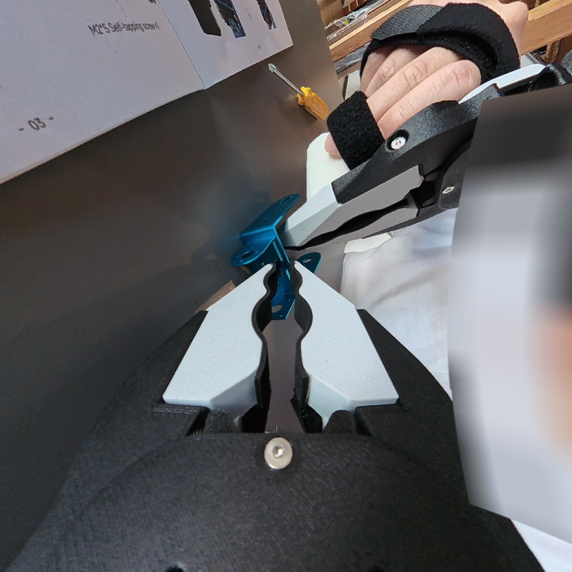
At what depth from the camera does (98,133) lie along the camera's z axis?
0.082 m

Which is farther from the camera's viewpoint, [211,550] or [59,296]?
[59,296]

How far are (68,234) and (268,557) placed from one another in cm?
9.8

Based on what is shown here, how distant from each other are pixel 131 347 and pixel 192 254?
50mm

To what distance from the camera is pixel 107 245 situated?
0.087m

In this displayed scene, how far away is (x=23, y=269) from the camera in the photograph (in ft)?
0.223

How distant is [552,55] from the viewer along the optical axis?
126.33 inches

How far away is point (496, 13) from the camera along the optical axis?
0.101 meters

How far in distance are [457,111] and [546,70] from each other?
0.107 feet

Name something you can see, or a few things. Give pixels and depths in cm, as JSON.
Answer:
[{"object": "dark table", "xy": [124, 247], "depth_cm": 9.2}, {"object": "yellow-handled screwdriver", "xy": [311, 99], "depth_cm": 26.4}, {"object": "white block", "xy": [322, 167], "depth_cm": 15.0}, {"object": "blue metal bracket", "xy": [263, 232], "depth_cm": 14.4}]

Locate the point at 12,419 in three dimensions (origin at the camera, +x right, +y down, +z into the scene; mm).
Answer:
(-72, 35, 63)

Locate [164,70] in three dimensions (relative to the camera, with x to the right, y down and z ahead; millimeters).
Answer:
(-53, -93, 104)

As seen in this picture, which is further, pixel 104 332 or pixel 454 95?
pixel 454 95

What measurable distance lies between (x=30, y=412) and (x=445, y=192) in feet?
0.647

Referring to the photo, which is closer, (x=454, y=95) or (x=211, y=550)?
(x=211, y=550)

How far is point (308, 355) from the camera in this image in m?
0.076

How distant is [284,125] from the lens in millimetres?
229

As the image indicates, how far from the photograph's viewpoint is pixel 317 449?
0.051 meters
